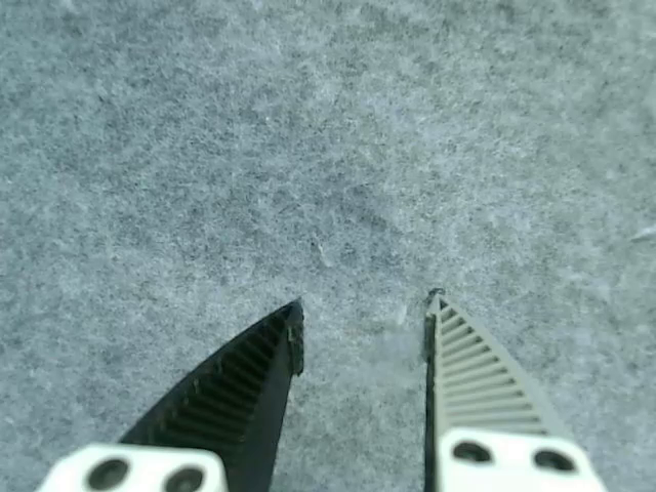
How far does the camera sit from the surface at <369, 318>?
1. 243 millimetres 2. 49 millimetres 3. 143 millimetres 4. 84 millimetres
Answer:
3. 143 millimetres
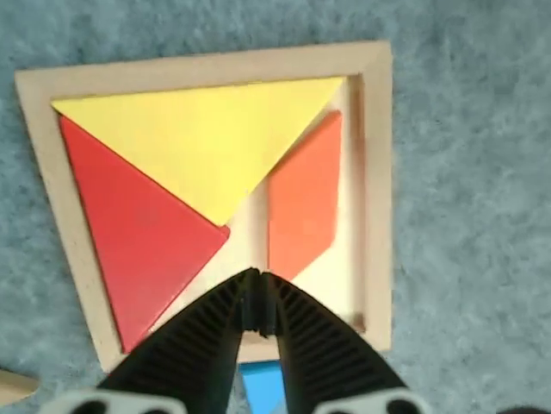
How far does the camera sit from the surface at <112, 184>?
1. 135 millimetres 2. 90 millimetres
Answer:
1. 135 millimetres
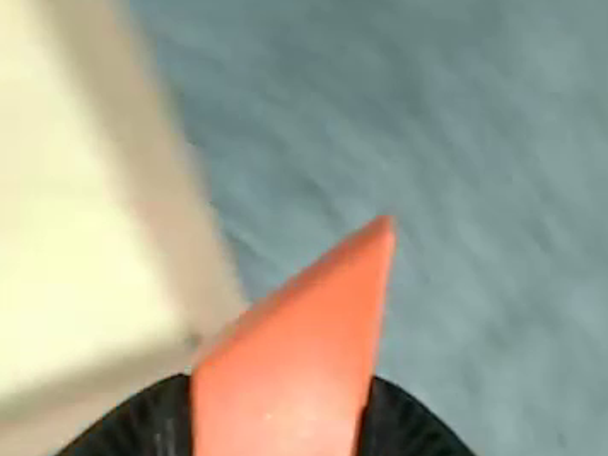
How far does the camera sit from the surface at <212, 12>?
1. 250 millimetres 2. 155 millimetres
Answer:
2. 155 millimetres
